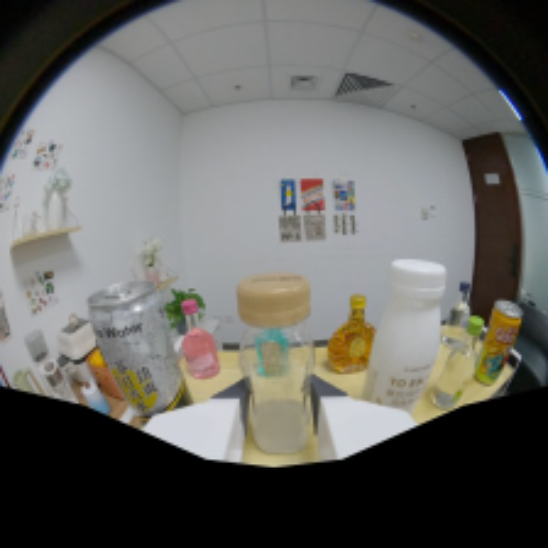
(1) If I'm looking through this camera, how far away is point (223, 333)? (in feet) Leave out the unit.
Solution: 7.0
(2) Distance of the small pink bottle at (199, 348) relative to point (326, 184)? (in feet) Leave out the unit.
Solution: 6.2
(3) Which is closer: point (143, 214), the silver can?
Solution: silver can
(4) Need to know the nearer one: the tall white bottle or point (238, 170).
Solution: tall white bottle
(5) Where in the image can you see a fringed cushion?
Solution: Not visible
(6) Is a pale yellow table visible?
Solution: Yes
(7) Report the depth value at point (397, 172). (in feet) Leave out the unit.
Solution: 5.6
